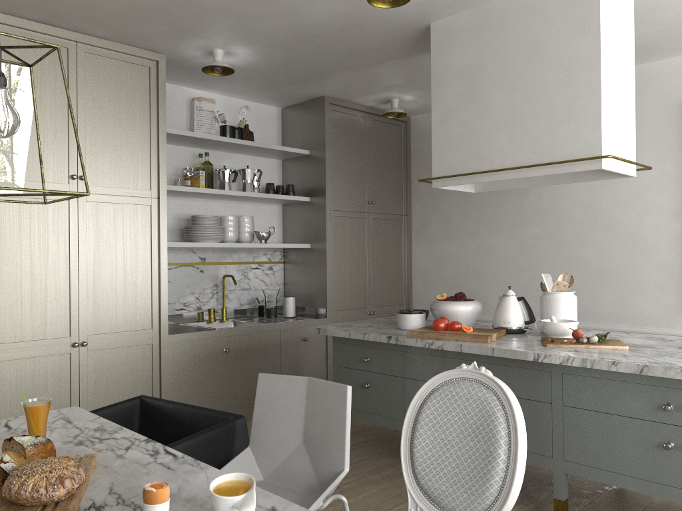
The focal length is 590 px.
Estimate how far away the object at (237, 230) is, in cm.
450.4
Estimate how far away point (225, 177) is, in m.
4.34
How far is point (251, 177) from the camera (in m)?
4.34
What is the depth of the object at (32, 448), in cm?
142.6
